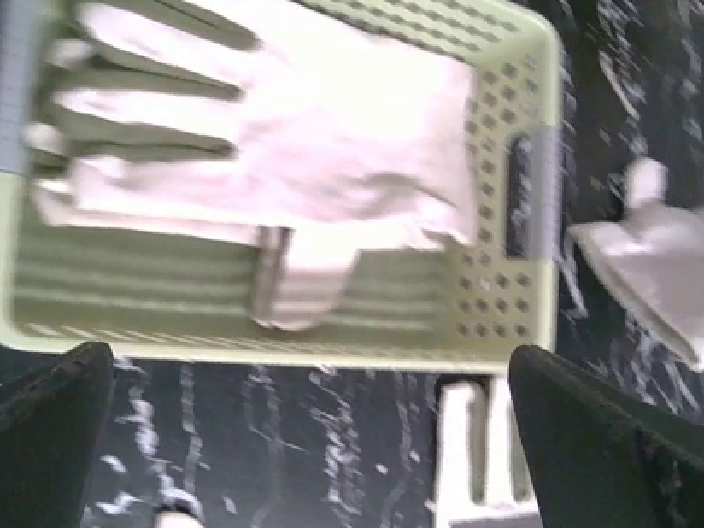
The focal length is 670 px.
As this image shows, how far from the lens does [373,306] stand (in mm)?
418

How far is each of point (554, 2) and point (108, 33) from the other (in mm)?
371

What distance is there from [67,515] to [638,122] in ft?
1.894

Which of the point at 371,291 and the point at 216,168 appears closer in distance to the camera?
the point at 216,168

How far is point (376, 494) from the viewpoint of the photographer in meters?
0.417

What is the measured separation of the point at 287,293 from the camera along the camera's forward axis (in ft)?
1.186

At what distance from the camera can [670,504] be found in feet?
0.277

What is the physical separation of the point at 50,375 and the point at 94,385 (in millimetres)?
19

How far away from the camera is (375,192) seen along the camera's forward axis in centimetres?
38.8

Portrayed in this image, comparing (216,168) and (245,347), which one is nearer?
(245,347)

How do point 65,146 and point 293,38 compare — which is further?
point 293,38

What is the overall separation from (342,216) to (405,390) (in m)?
0.134

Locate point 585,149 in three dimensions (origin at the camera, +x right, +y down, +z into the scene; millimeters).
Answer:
(186, -91, 547)

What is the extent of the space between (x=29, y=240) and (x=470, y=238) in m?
0.255

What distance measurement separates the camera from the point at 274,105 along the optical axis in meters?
0.364

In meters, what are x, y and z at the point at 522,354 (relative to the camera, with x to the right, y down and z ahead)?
(0.036, 0.020, 0.146)

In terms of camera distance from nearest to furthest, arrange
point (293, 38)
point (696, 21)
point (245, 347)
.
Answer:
point (245, 347), point (293, 38), point (696, 21)

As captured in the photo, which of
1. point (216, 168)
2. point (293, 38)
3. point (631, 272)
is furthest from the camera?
point (631, 272)

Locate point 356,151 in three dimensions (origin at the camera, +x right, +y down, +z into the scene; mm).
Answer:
(2, -67, 399)

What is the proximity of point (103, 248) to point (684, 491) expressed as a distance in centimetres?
29.9

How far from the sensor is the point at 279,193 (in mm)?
346

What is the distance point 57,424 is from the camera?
11.5cm

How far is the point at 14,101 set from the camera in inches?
9.45
